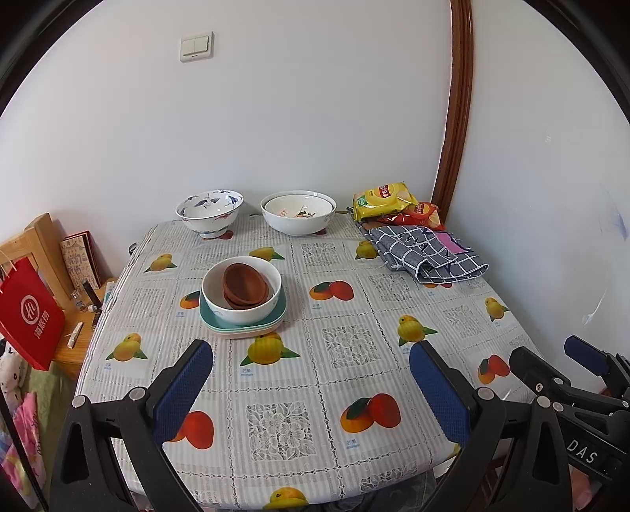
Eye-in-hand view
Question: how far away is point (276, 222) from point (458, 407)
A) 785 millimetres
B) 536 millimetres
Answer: B)

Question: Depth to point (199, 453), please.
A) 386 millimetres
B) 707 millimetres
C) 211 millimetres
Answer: C)

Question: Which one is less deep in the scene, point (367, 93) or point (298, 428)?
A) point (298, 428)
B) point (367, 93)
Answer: A)

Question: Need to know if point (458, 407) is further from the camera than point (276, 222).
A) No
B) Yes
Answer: A)

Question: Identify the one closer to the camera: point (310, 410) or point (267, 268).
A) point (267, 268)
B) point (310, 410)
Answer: B)

